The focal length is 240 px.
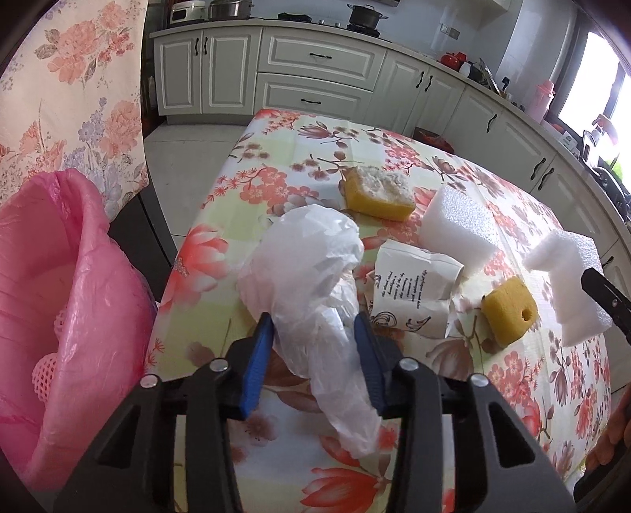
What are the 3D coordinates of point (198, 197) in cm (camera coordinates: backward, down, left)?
(-102.0, -29.3, 53.6)

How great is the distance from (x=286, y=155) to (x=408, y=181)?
156 millimetres

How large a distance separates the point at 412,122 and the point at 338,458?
1.75 m

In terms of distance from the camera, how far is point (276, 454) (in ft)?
0.35

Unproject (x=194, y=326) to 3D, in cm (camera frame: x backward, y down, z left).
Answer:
(-14.1, 4.3, 7.8)

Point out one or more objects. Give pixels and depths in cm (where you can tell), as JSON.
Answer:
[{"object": "paper cup", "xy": [414, 292], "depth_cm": 13.6}, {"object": "pink bin bag", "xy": [59, 296]}]

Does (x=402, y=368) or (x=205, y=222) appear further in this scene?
(x=205, y=222)

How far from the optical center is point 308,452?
0.362 ft

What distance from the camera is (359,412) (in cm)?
9.6

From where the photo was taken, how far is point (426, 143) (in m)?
1.26

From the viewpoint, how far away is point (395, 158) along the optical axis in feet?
1.02

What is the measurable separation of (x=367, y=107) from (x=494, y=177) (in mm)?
1215

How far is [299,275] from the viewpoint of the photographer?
0.11 meters

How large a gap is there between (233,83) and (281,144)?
1399 millimetres

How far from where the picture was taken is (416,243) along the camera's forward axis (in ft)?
0.72

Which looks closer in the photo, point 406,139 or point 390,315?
point 390,315

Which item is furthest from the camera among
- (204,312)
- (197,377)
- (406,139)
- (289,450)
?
(406,139)

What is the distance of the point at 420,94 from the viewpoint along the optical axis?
1.18 m
